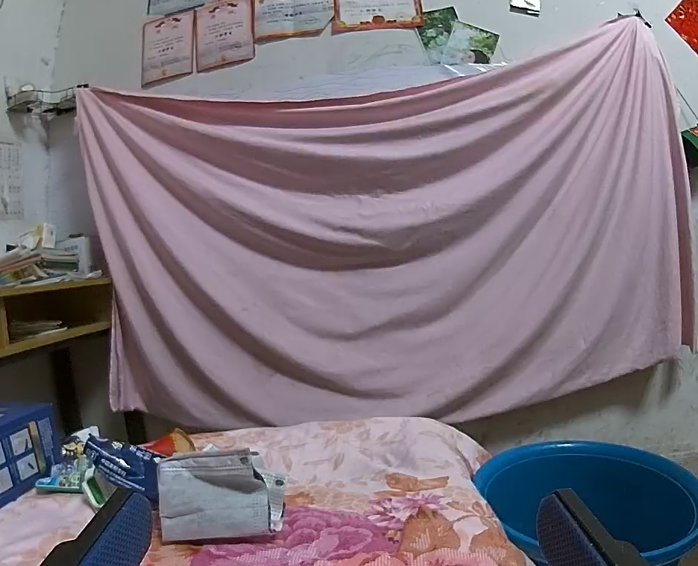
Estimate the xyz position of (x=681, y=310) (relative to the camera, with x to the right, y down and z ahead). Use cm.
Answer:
(99.3, 3.7, 111.2)

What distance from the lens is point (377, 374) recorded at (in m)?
1.216

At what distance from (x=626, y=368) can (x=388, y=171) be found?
89.1cm

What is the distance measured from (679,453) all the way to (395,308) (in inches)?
44.94

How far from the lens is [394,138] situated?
4.050ft

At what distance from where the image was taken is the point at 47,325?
1.037m

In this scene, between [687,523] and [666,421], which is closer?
[687,523]

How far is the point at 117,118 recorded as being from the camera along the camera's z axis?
127.5 cm

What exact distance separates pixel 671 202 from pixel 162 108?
1556mm

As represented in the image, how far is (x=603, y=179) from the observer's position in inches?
46.26

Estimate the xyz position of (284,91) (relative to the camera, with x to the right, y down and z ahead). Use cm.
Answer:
(-19.0, -59.4, 131.2)

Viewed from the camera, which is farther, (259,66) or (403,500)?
(259,66)

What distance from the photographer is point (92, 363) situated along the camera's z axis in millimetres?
1397

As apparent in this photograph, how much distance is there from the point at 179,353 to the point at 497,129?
1.104m

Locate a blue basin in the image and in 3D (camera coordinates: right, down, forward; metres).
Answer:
(606, 503), at (0.329, 0.262, 0.461)

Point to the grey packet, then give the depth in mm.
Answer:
(215, 495), 271 mm

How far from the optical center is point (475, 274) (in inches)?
48.31

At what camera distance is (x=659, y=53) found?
1.137 m

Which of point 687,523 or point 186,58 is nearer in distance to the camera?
point 687,523
